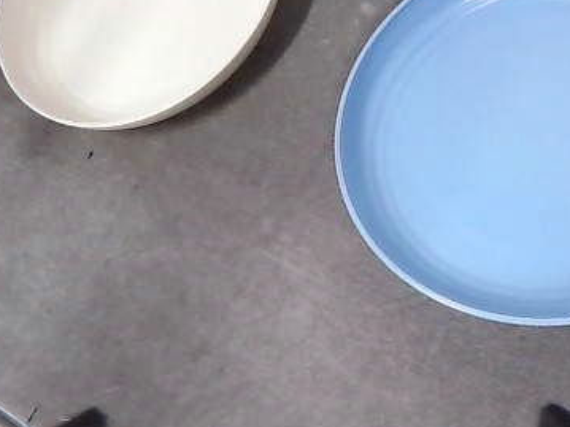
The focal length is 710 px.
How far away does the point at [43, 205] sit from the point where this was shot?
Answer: around 451mm
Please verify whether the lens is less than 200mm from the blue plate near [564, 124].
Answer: no
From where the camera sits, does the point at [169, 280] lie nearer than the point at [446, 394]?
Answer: no
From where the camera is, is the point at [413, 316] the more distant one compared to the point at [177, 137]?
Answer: no
